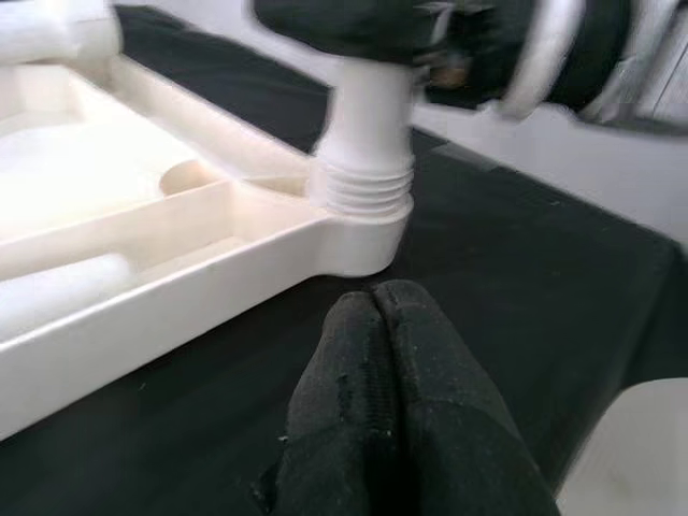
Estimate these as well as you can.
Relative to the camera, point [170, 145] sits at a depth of 10.3 inches.
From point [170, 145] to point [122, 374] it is 5.8 inches.
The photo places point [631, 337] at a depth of 9.9 inches.
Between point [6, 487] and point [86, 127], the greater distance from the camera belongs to point [86, 127].
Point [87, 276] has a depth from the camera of 6.4 inches.
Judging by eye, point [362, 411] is 2.4 inches from the camera.
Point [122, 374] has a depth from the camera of 6.7 inches.
